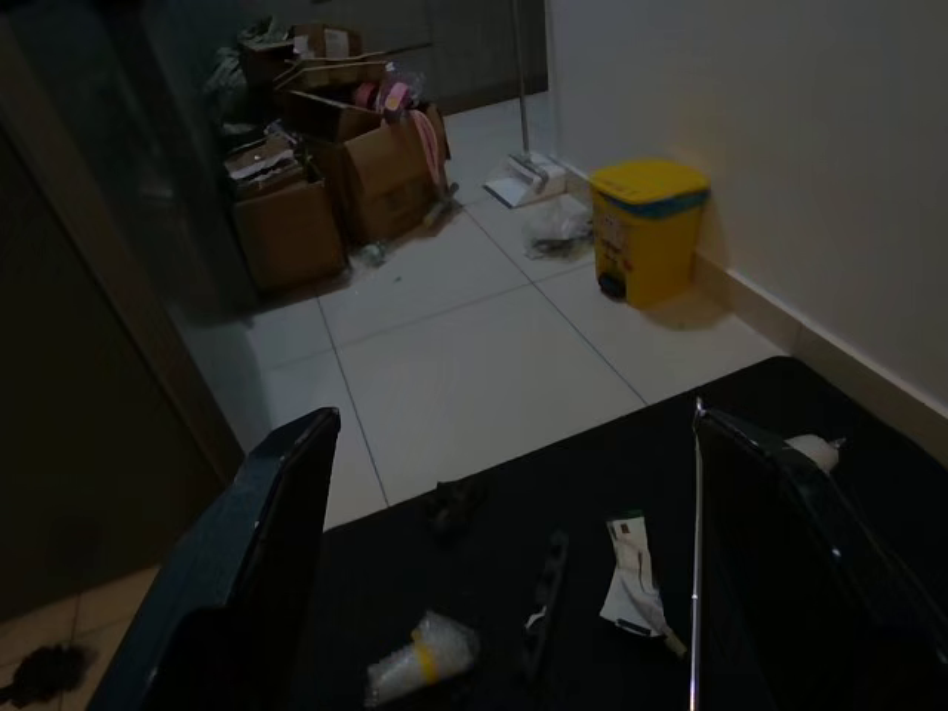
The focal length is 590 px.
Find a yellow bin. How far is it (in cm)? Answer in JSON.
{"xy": [648, 228], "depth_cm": 126.2}
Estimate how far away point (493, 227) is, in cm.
178.0
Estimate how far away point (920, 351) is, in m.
0.94
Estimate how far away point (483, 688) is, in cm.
78.4
